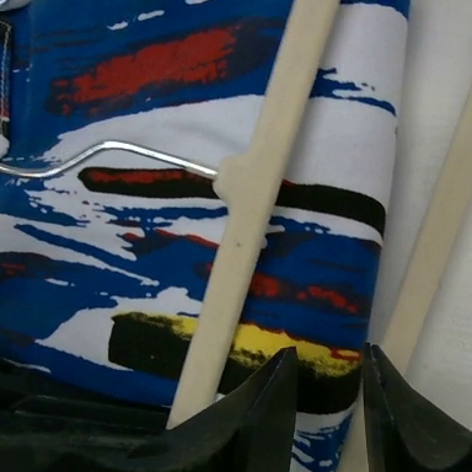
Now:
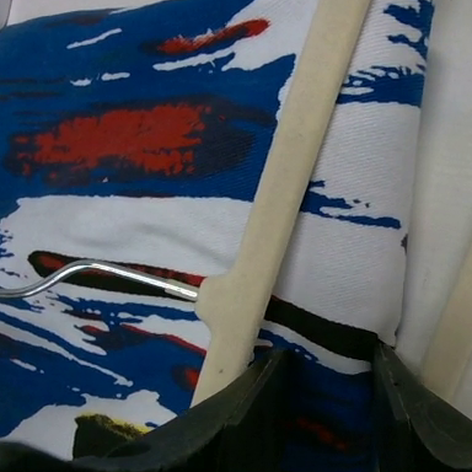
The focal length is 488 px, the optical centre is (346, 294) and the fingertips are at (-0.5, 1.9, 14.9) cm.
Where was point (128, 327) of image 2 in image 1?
[159, 231]
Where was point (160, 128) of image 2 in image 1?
[194, 50]
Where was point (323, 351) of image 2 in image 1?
[334, 219]
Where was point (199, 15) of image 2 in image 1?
out of view
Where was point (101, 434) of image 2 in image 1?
[137, 327]
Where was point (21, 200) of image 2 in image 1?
[62, 135]
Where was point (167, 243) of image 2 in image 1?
[198, 142]
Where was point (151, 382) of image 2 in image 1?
[178, 280]
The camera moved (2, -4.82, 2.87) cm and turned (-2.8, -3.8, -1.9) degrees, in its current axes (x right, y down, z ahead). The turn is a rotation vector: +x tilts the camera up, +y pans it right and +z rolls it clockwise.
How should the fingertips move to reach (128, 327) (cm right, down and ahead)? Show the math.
Same point in image 1: (159, 231)
Lens distortion: small
Corrected for the turn = (159, 231) rotated by (2.8, 3.8, 1.9) degrees = (196, 203)
Shift in y = 203 − 327 = -124 px
Pixels from centre = 203 − 294 = -91 px
Depth = (focal length × move down − pixels from centre × move ahead) / shift = (488 × (-4.82) − (-91) × 2.87) / (-124) = (-2352.16 − (-261.17)) / (-124) = -2090.99 / (-124) = 16.9 cm
Right of the camera = (x − centre x) × depth / focal length = (128 − 346) × 16.9 / 488 = -7.5 cm
Down from the camera = (y − centre y) × depth / focal length = (327 − 294) × 16.9 / 488 = 1.1 cm
From the fingertips = (right, down, depth) − fingertips = (-7.5, 1.1, 16.9) − (-0.5, 1.9, 14.9) = (-7.0, -0.8, 2.0) cm
Between the fingers? no
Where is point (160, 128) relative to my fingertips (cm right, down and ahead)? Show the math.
Same point in image 1: (194, 50)
Lens distortion: small
Corrected for the turn = (194, 50) rotated by (2.8, 3.8, 1.9) degrees = (234, 20)
Shift in y = 20 − 128 = -108 px
Pixels from centre = 20 − 294 = -274 px
Depth = (focal length × move down − pixels from centre × move ahead) / shift = (488 × (-4.82) − (-274) × 2.87) / (-108) = (-2352.16 − (-786.38)) / (-108) = -1565.78 / (-108) = 14.5 cm
Right of the camera ≈ -5.6 cm
Down from the camera ≈ -5.0 cm
From the fingertips = (right, down, depth) − fingertips = (-5.6, -5.0, 14.5) − (-0.5, 1.9, 14.9) = (-5.1, -6.9, -0.4) cm
Between the fingers? no
